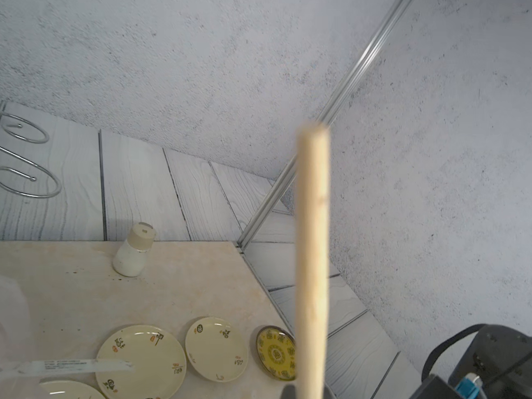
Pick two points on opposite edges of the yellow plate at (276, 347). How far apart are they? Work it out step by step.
Physical span ~ 13.1 cm
Opposite edges: (275, 326), (276, 378)
Span in pixels = sqrt((276 - 275)**2 + (378 - 326)**2) = 52 px
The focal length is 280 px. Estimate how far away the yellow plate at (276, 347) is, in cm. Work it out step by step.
Distance from the camera = focal length * physical span / span in pixels = 280 * 13.1 / 52 = 70.5 cm
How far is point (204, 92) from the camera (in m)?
0.57
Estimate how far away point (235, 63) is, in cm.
57.0
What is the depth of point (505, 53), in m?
0.60
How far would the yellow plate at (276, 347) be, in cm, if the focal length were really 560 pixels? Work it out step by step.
Distance from the camera = focal length * physical span / span in pixels = 560 * 13.1 / 52 = 141.1 cm
